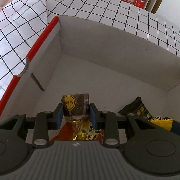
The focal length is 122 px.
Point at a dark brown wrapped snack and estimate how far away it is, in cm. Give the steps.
Pixel: (76, 104)
Edge pixels: (74, 93), (76, 116)
Apparent size = √((76 − 74)² + (116 − 93)²) = 23 px
Physical size ≈ 2.5 cm
Depth = focal length × physical size ÷ apparent size = 122 × 2.5 ÷ 23 = 13.3 cm
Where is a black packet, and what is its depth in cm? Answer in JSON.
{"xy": [136, 110], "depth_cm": 19.4}
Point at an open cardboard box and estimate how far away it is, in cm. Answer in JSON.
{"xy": [126, 59], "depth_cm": 21.6}
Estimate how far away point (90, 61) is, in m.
0.262
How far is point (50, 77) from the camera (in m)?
0.248
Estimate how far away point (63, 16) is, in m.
0.185
